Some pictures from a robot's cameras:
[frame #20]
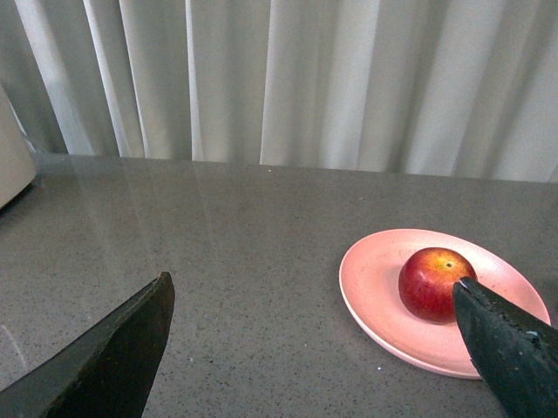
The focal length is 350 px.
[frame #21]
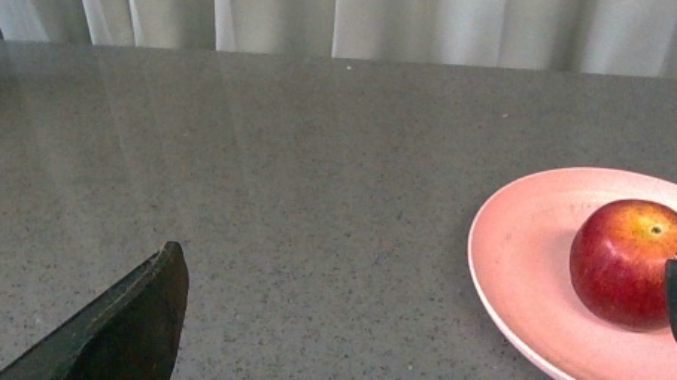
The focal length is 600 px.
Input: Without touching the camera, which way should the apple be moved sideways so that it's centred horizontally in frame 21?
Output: left
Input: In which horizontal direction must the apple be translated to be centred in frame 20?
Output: left
